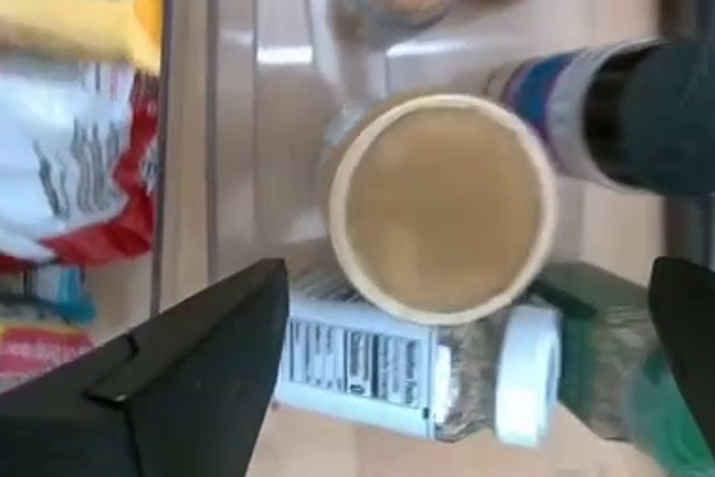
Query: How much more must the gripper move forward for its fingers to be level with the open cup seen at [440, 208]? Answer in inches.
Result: 1.7
